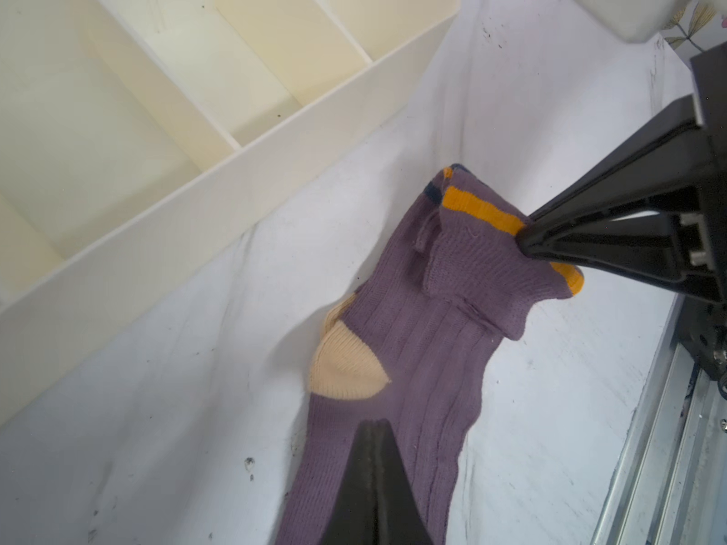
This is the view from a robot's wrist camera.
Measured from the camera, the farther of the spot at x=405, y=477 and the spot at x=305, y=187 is the spot at x=305, y=187.
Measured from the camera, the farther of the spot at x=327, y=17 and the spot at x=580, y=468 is the spot at x=580, y=468.
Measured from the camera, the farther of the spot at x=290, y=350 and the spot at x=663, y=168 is the spot at x=290, y=350.
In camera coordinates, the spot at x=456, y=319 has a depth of 0.181 metres.
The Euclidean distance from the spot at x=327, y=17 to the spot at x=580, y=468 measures 0.282 metres.
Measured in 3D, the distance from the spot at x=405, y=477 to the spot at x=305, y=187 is 0.152 metres.
